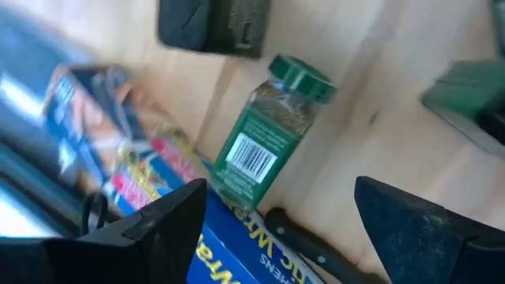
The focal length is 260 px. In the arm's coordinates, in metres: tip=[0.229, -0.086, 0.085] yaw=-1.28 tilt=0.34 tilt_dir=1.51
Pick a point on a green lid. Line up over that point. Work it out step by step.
Green lid: pixel (302, 78)
Where the gripper would land: (307, 142)
Error right in the picture ~ 0.002 m
Error up in the picture ~ 0.046 m
Picture right, in the arm's axes = (cos(yaw), sin(yaw)) = (cos(-1.28), sin(-1.28)) = (0.287, -0.958)
Picture up, in the arm's axes = (-sin(yaw), cos(yaw)) = (0.958, 0.287)
Move = error right * picture right + error up * picture up = 0.002 * (0.287, -0.958) + 0.046 * (0.958, 0.287) = (0.045, 0.011) m
Goal = tip + move = (0.229, -0.086) + (0.045, 0.011) = (0.274, -0.075) m
Distance to move = sqrt(0.045**2 + 0.011**2) = 0.046 m
Lined up already (within 0.02 m)? 0.046 >= 0.02, so no
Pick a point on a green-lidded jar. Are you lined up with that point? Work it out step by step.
Green-lidded jar: pixel (278, 115)
Where the gripper would land: (307, 142)
Error right in the picture ~ -0.012 m
Error up in the picture ~ 0.026 m
Picture right, in the arm's axes = (cos(yaw), sin(yaw)) = (cos(-1.28), sin(-1.28)) = (0.287, -0.958)
Picture up, in the arm's axes = (-sin(yaw), cos(yaw)) = (0.958, 0.287)
Move = error right * picture right + error up * picture up = -0.012 * (0.287, -0.958) + 0.026 * (0.958, 0.287) = (0.021, 0.019) m
Goal = tip + move = (0.229, -0.086) + (0.021, 0.019) = (0.250, -0.067) m
Distance to move = sqrt(0.021**2 + 0.019**2) = 0.028 m
Lined up (within 0.02 m)? 0.028 >= 0.02, so no
